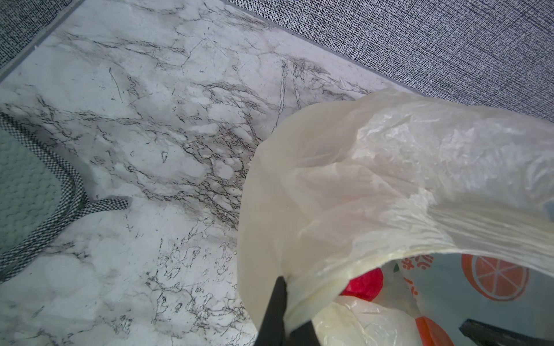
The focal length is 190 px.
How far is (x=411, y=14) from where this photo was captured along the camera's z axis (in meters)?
0.39

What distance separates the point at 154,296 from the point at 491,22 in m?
0.71

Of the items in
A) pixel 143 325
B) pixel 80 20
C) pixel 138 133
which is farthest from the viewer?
pixel 80 20

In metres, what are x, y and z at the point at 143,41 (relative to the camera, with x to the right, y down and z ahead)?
(-0.224, -0.203, 0.311)

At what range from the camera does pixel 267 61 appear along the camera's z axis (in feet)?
1.22

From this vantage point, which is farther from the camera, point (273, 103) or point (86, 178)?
point (273, 103)

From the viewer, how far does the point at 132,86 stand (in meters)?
0.28

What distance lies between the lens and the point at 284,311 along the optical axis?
2.78 inches

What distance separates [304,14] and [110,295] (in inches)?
21.56

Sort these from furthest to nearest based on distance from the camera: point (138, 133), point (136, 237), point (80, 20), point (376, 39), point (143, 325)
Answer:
1. point (376, 39)
2. point (80, 20)
3. point (138, 133)
4. point (136, 237)
5. point (143, 325)

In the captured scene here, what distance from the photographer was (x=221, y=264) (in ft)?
0.80

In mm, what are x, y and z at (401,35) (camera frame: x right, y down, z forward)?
(258, -289, 424)

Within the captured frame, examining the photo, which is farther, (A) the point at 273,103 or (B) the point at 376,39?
(B) the point at 376,39

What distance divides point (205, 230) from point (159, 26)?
0.33 m

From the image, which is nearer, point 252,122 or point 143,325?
point 143,325

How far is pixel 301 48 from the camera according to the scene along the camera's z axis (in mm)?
411

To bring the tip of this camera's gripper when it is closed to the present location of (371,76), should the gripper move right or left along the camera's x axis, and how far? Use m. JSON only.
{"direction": "right", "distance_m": 0.205}

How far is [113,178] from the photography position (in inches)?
9.41

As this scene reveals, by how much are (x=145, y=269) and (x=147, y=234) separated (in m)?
0.04

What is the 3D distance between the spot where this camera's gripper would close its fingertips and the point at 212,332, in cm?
18.6

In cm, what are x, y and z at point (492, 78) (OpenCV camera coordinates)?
(50.1, -22.0, 46.2)

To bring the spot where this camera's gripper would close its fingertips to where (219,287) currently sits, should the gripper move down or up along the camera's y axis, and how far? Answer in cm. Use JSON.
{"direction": "down", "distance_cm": 7.6}

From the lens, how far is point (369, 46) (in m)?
0.45

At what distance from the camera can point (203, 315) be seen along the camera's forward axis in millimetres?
221

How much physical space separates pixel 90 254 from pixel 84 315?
2.14 inches

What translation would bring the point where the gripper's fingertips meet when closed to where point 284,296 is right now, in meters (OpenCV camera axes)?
(0.000, -0.005, -0.017)

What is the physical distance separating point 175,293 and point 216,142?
0.617 feet
